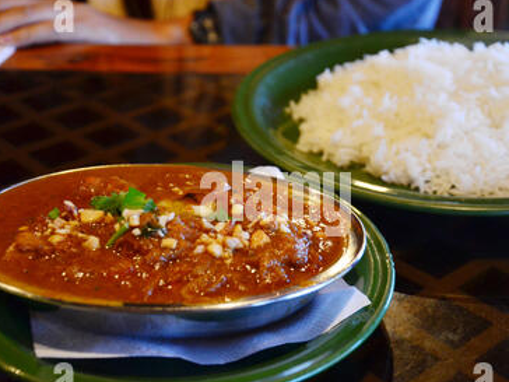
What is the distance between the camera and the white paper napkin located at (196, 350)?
About 411 mm

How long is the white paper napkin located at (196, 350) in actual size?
About 151 mm

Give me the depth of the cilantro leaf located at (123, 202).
About 441 mm

